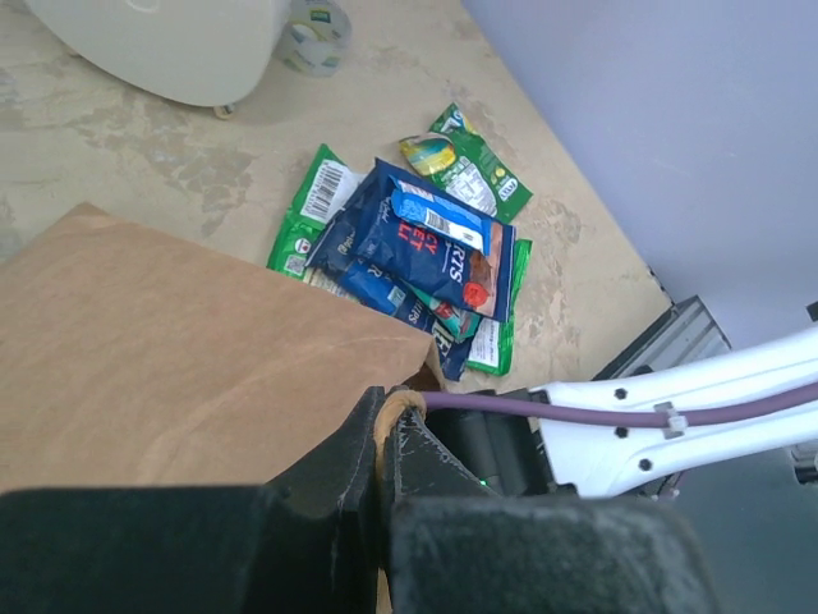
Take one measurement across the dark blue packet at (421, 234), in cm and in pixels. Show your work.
Actual size ≈ 18.9 cm
Endpoints: (359, 202), (510, 281)
Apparent size = sqrt((510 - 359)^2 + (281 - 202)^2) = 170 px
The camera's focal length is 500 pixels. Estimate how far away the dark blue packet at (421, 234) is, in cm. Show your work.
Depth = focal length * actual size / apparent size = 500 * 18.9 / 170 = 55.6 cm
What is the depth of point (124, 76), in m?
0.495
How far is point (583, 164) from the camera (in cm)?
83.4
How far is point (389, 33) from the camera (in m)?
0.722
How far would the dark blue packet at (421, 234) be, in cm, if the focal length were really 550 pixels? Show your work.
Depth = focal length * actual size / apparent size = 550 * 18.9 / 170 = 61.1 cm
